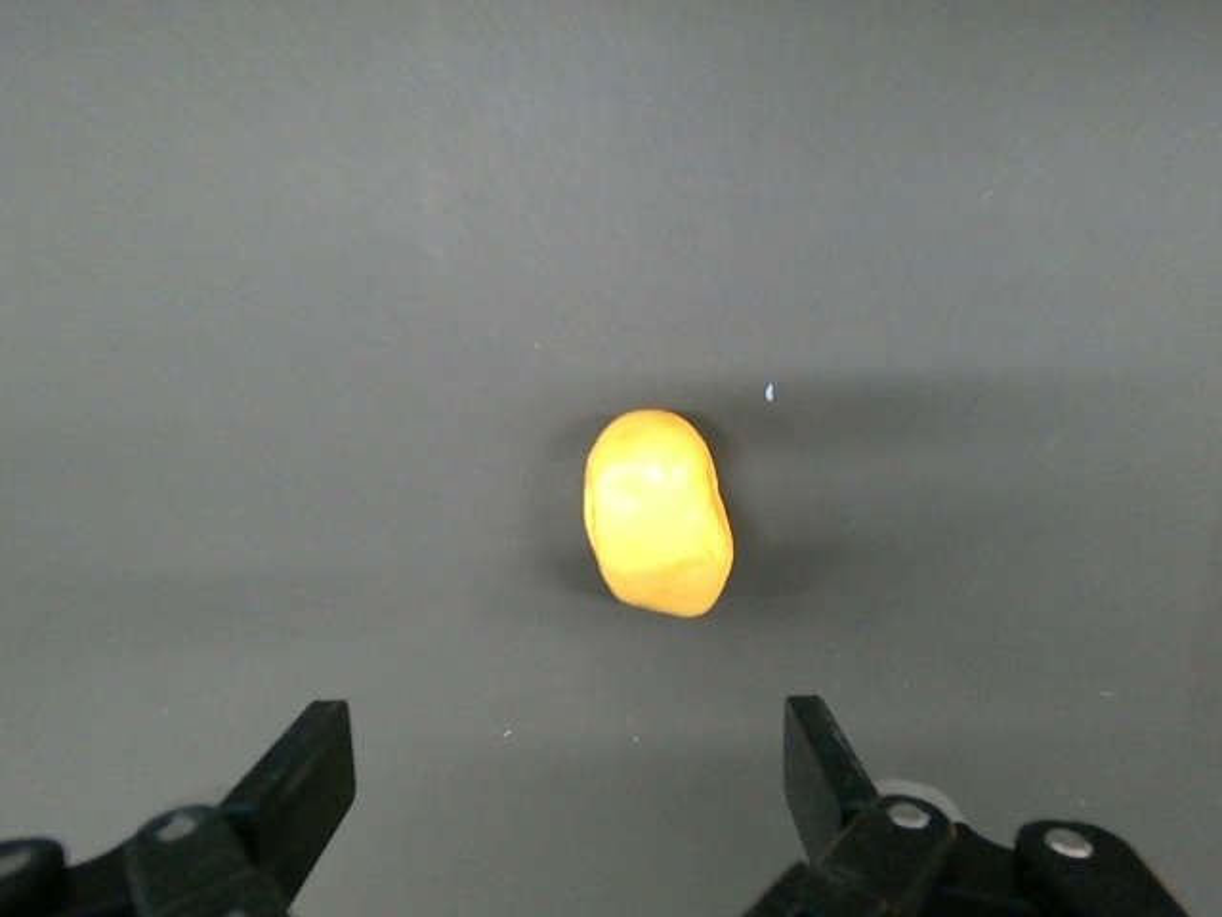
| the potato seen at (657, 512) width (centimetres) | 5.8 |
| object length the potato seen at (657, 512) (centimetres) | 8.8 |
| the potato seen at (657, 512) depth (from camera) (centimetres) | 29.4 |
